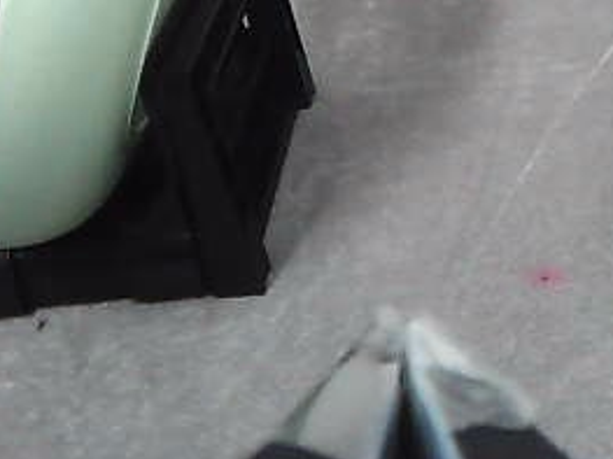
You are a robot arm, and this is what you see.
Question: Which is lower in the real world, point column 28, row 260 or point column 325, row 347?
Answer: point column 325, row 347

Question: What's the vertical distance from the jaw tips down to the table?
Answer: about 11.5 centimeters

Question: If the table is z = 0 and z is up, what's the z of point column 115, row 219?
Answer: about 2.5 centimeters

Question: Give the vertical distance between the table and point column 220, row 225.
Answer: about 2.7 centimeters

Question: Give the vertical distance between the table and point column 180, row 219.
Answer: about 2.5 centimeters

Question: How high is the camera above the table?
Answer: about 21.2 centimeters

